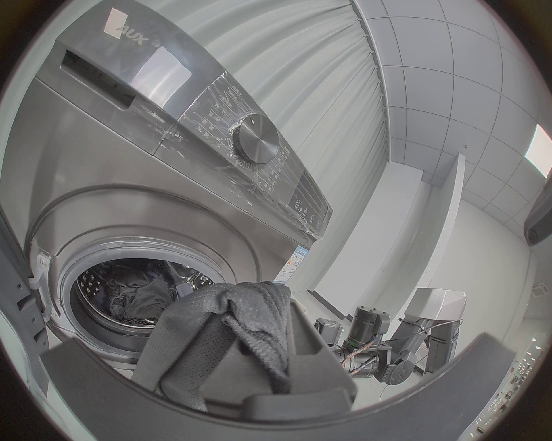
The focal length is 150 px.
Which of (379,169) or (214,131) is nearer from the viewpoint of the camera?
(214,131)

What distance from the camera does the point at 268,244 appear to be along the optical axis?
26.5 cm

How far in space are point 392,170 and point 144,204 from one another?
325.8 centimetres

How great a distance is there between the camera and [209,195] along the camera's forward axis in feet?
0.53

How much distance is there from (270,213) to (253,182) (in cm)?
6.4

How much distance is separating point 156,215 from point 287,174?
7.23 inches

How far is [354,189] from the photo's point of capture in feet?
5.62

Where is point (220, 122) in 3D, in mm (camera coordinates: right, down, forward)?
(-56, -100, 131)

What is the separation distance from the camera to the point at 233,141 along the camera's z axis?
14.6cm

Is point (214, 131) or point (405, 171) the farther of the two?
point (405, 171)

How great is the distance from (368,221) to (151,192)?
2696 millimetres

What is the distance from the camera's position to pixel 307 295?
87.91 inches

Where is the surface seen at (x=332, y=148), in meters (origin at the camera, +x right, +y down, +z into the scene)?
(0.462, -0.586, 1.093)

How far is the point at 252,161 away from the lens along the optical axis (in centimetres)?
16.0

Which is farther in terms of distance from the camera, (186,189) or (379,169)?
(379,169)

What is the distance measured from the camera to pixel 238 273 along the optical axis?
0.857 ft

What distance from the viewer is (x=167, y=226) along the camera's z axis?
15.3 centimetres

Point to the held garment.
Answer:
(230,321)
